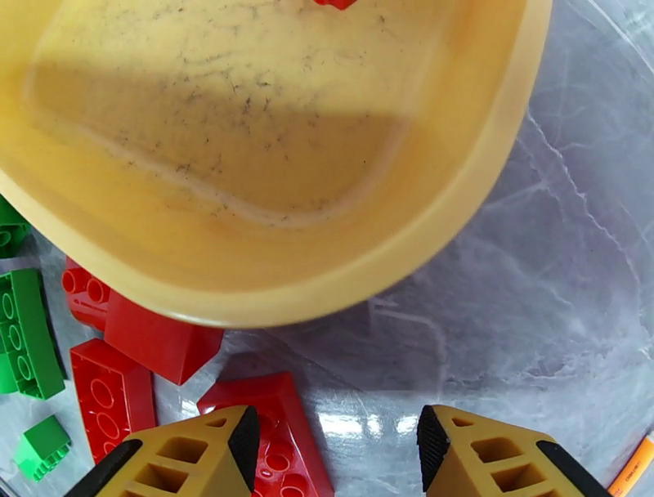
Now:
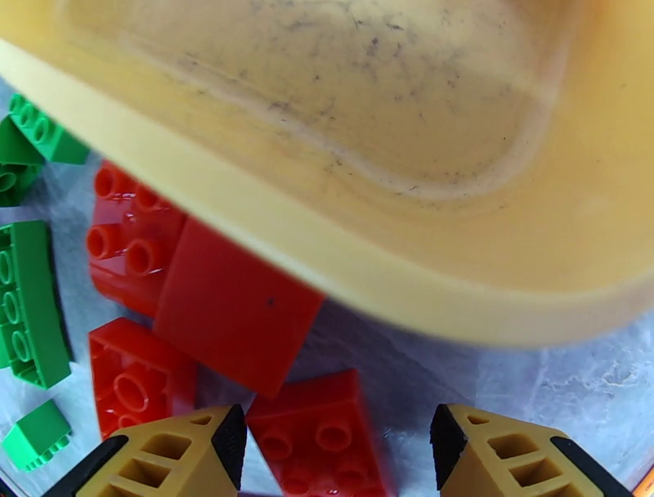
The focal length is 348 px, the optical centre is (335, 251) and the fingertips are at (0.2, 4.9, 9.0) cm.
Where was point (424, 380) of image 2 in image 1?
[323, 377]
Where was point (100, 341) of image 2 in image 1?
[79, 355]
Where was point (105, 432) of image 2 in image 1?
[88, 429]
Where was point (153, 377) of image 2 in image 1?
[113, 378]
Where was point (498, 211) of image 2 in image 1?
[355, 224]
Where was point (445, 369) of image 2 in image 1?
[340, 367]
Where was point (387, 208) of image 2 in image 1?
[259, 238]
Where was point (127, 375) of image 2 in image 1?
[98, 379]
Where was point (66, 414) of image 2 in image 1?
[65, 426]
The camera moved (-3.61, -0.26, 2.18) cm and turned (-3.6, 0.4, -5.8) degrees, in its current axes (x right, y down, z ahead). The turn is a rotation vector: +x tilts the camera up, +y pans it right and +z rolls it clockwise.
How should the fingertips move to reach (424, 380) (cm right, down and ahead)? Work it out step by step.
In image 1: (323, 377)
Lens distortion: too large to triangulate
Depth by eye ~ 9.8 cm
Right of the camera ~ 2.7 cm
Down from the camera ~ 3.9 cm
Offset = (right, down, depth) - fingertips = (2.7, 3.9, 9.8) - (0.2, 4.9, 9.0) = (2.5, -1.0, 0.8) cm
Between the fingers? maybe
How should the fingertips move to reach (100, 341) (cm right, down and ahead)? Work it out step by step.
In image 1: (79, 355)
Lens distortion: too large to triangulate
Depth by eye ~ 7.9 cm
Right of the camera ~ -6.8 cm
Down from the camera ~ 2.6 cm
Offset = (right, down, depth) - fingertips = (-6.8, 2.6, 7.9) - (0.2, 4.9, 9.0) = (-7.0, -2.3, -1.1) cm
Between the fingers? no
